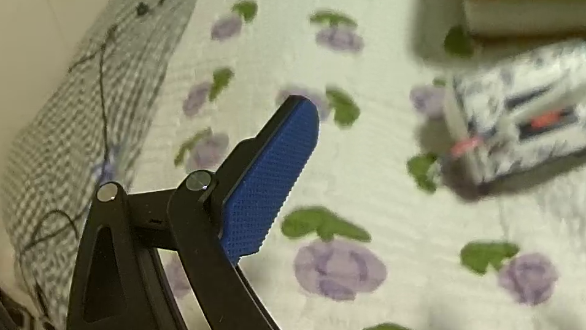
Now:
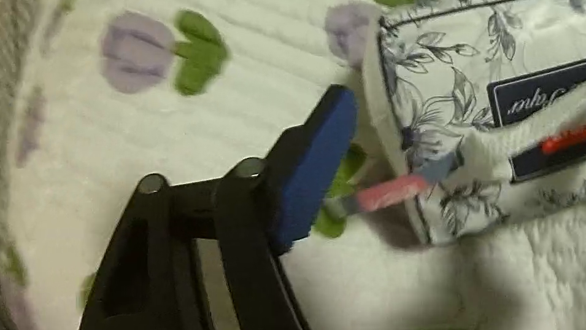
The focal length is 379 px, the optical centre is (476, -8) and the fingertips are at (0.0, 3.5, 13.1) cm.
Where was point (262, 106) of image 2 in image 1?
[384, 134]
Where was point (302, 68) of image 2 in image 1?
[401, 118]
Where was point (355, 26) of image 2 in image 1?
[427, 97]
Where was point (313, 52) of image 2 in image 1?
[406, 111]
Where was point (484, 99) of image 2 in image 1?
[502, 105]
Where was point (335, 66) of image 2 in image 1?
[419, 117]
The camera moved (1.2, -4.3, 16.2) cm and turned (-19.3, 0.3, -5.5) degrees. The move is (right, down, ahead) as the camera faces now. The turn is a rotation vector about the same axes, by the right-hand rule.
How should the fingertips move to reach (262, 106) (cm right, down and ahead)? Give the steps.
Match in image 1: (384, 134)
Lens distortion: too large to triangulate
Depth by eye ≈ 13.9 cm
Right of the camera ≈ -9.2 cm
Down from the camera ≈ 4.9 cm
Offset = (right, down, depth) − fingertips = (-9.2, 4.9, 13.9) − (0.0, 3.5, 13.1) = (-9.2, 1.4, 0.8) cm
If I closed now, would that point be between the fingertips? no
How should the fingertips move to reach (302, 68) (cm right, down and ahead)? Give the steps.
Match in image 1: (401, 118)
Lens distortion: too large to triangulate
Depth by eye ≈ 16.4 cm
Right of the camera ≈ -8.2 cm
Down from the camera ≈ 3.6 cm
Offset = (right, down, depth) − fingertips = (-8.2, 3.6, 16.4) − (0.0, 3.5, 13.1) = (-8.2, 0.1, 3.3) cm
If I closed now, would that point be between the fingertips? no
